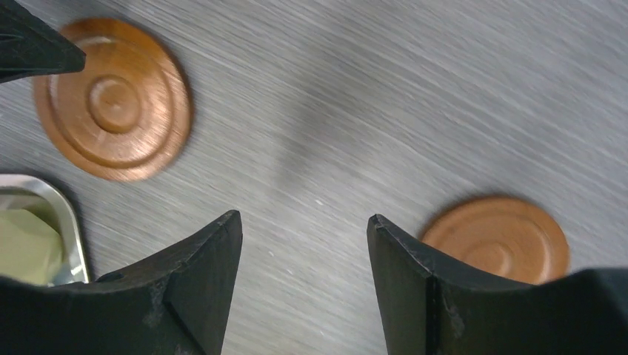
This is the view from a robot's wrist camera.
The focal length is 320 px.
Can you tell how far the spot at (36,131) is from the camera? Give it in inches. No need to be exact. 9 in.
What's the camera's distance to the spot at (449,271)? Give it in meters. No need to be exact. 0.08 m.
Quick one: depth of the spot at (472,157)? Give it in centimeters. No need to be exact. 22 cm.
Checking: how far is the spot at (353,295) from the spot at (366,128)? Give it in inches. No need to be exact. 5 in.
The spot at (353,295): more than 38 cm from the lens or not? Nope.
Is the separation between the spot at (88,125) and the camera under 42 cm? Yep.
